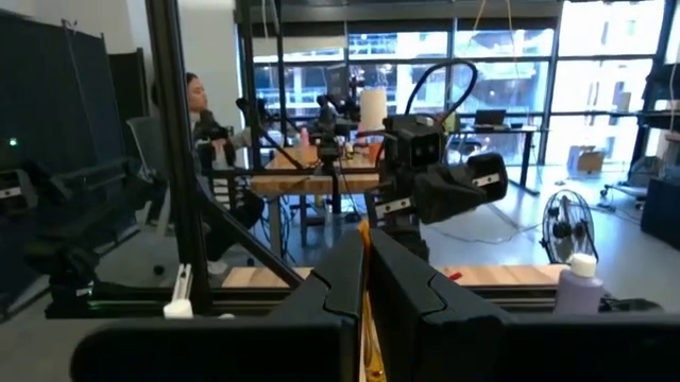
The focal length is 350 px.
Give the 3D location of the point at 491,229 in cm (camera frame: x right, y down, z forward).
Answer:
(136.2, 38.0, 305.5)

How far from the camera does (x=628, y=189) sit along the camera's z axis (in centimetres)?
349.0

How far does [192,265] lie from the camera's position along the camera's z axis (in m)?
0.583

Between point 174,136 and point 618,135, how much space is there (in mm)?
5323

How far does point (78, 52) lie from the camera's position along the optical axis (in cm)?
261.6

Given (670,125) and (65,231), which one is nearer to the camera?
(65,231)

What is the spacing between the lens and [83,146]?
2.627 metres

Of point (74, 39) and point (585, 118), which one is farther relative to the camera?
point (585, 118)

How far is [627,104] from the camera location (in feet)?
13.182

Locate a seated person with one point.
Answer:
(199,106)

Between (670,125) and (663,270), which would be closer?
(663,270)

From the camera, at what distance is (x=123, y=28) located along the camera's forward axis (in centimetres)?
319.9

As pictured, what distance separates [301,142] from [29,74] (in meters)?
1.841

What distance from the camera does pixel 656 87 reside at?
3.140m

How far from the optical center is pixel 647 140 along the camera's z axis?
359.7 centimetres

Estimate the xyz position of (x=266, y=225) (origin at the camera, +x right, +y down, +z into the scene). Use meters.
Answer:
(-0.389, 0.208, 1.869)

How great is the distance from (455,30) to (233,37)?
2632 millimetres

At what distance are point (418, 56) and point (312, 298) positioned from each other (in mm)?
4621
